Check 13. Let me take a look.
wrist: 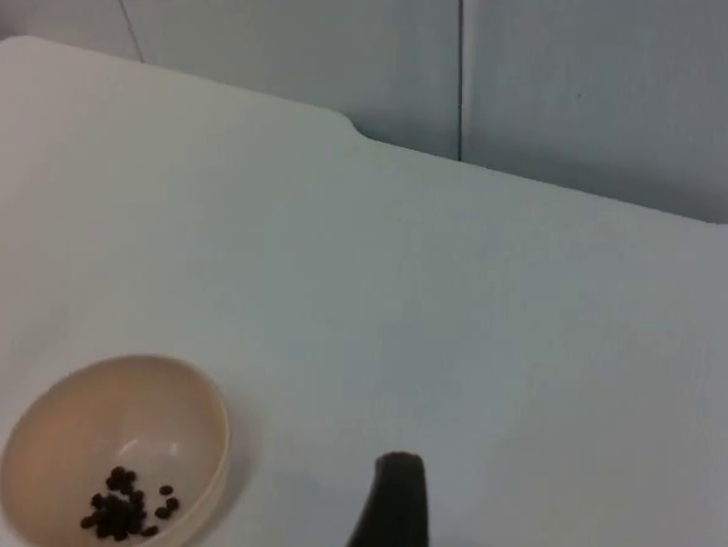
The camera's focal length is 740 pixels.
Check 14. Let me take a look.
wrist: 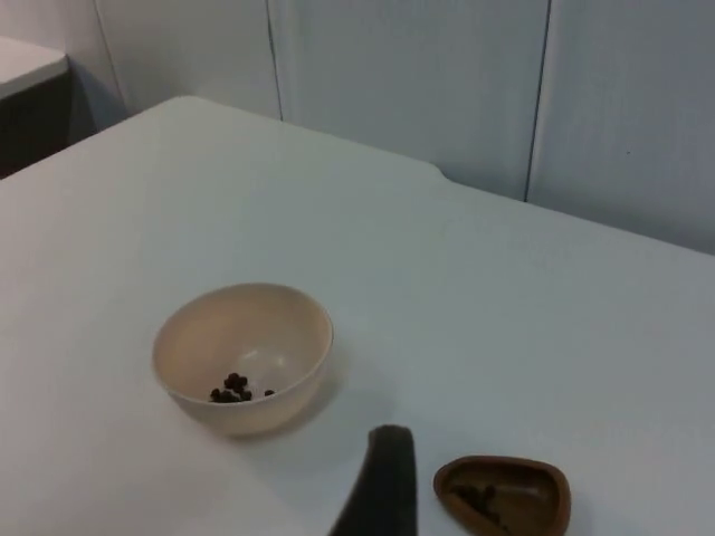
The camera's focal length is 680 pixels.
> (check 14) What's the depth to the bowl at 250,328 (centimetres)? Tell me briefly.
Close to 61.2 cm.
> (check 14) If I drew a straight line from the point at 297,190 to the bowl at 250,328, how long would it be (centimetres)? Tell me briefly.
Looks like 30.2 cm.
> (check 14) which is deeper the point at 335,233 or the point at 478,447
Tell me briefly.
The point at 335,233 is farther.
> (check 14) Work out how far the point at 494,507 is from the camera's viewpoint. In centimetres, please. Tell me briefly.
About 48.4 cm.
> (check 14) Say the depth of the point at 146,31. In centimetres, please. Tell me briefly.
Its depth is about 108.7 cm.
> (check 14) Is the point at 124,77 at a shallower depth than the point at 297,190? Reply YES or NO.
NO
